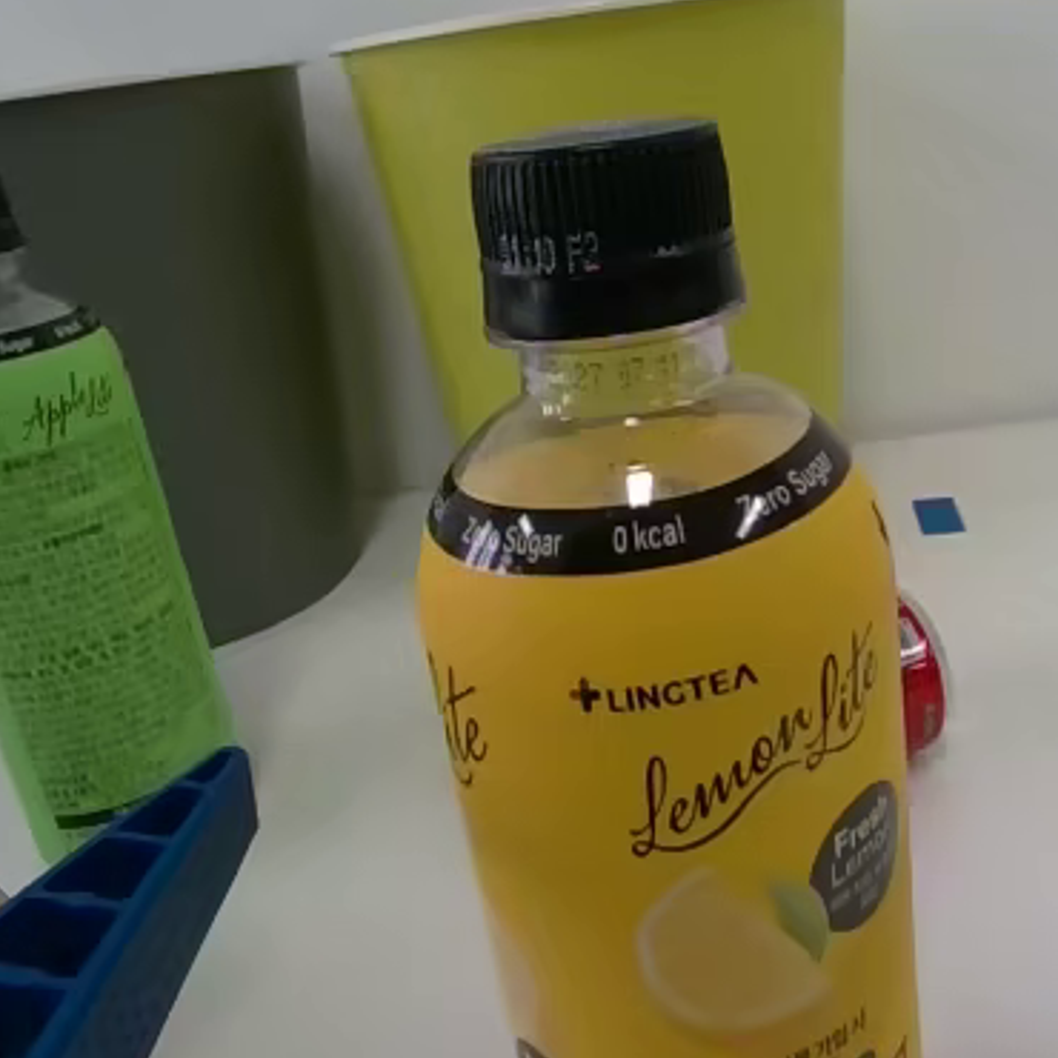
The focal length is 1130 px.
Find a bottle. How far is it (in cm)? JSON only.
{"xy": [664, 659], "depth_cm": 12.1}
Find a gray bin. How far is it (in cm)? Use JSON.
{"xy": [198, 233], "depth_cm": 42.1}
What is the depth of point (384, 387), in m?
0.586
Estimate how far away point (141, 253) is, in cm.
40.7
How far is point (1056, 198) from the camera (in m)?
0.559
